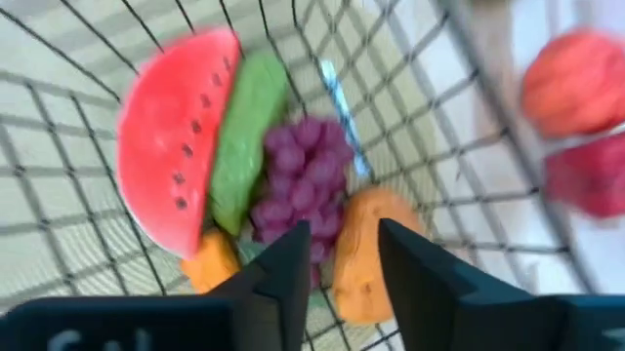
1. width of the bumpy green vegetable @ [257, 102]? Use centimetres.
Probably around 2.8 cm.
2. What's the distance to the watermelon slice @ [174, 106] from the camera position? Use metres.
Close to 0.199 m.
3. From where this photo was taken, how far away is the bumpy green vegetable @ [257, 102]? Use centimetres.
21.1 cm or so.
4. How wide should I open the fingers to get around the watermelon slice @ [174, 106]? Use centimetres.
6.3 cm wide.
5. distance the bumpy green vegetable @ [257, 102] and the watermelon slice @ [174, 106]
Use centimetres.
About 5.2 cm.
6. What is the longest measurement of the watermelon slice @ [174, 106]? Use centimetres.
Roughly 12.7 cm at its longest.
